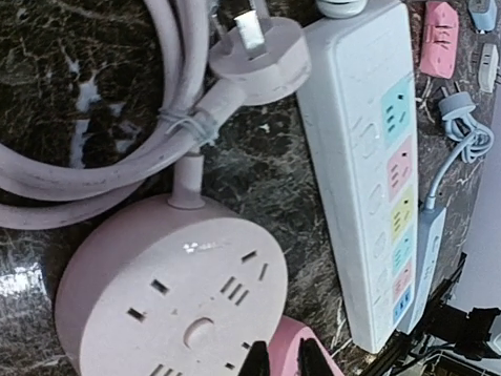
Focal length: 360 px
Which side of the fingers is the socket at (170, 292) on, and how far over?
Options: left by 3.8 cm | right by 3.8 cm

left by 3.8 cm

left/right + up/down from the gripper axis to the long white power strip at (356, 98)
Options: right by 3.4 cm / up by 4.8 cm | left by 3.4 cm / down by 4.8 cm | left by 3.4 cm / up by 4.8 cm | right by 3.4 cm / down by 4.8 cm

right by 3.4 cm / up by 4.8 cm

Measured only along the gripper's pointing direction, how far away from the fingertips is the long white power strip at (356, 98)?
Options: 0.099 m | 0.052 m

0.099 m

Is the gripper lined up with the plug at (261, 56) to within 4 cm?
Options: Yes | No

No

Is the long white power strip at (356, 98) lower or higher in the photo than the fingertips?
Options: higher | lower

higher

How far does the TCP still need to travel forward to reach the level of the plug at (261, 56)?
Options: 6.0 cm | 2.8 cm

6.0 cm

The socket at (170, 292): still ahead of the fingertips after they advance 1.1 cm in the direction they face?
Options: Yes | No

Yes

